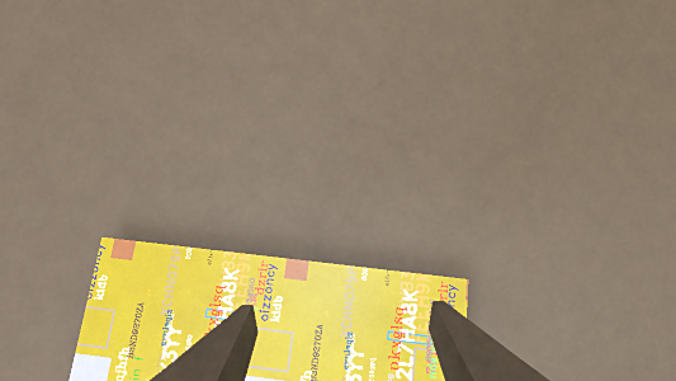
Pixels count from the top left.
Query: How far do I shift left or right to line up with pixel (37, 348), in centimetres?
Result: 18.5 cm left
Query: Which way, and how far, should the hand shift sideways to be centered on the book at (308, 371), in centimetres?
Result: 1.9 cm left
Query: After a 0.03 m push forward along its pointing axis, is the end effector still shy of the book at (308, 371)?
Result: no
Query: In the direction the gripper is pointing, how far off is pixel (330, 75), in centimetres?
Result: about 12.7 cm
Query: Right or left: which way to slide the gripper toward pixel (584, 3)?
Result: right
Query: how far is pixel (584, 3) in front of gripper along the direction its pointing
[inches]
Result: about 5.9 in
